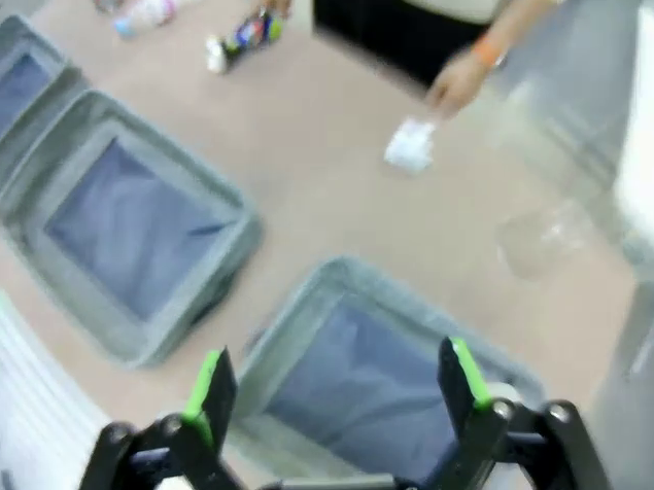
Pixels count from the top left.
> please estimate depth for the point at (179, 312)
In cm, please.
33.2 cm
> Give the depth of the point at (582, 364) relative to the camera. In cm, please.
41.9 cm
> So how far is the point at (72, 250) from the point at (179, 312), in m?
0.207 m
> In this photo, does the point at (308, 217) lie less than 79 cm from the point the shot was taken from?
yes
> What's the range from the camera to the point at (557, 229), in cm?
47.0 cm
